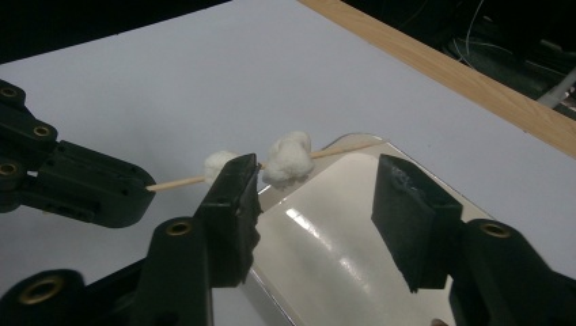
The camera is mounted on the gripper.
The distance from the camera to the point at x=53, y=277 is 6 cm.
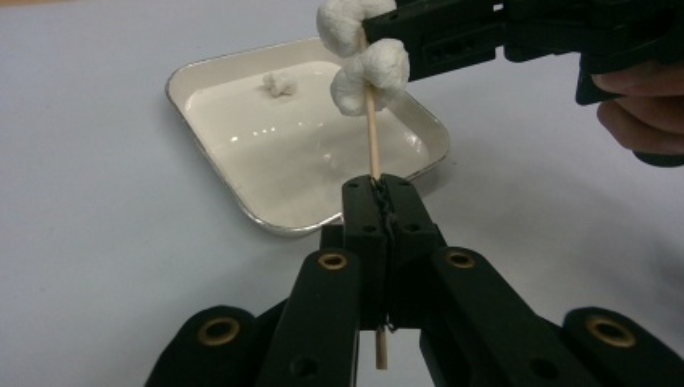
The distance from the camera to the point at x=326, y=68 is 29 cm.
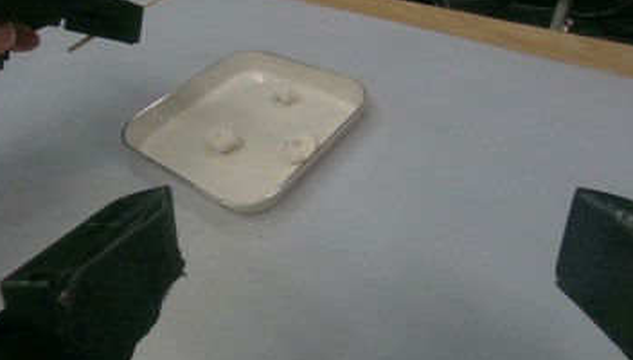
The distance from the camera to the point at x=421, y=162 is 27 cm.
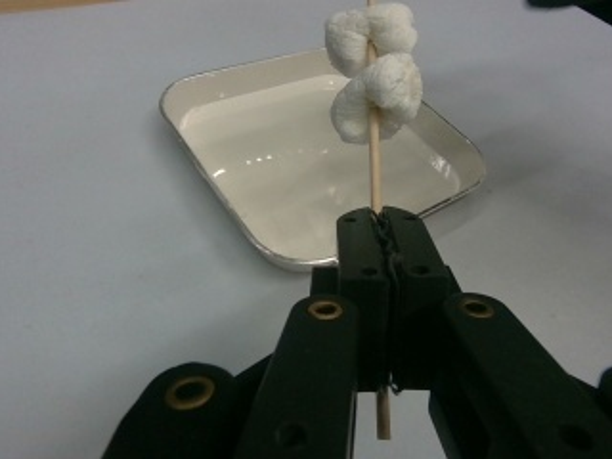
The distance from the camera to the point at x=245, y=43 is 32 cm.
